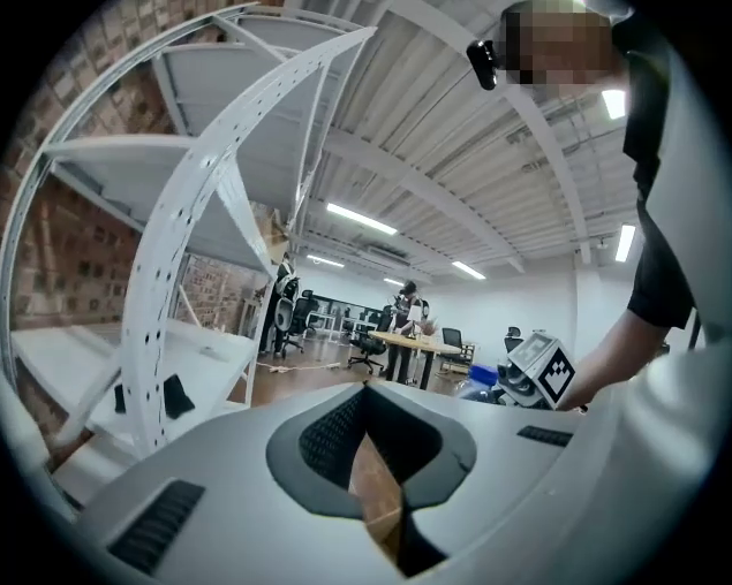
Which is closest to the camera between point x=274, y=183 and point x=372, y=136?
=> Point x=274, y=183.
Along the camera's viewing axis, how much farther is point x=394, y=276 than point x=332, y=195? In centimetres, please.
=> 187 cm.
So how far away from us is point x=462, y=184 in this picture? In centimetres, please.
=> 207 cm.
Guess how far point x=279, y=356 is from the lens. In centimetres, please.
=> 224 cm.
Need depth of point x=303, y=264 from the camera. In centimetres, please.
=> 461 cm.
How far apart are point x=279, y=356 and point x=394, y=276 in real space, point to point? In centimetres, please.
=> 364 cm.
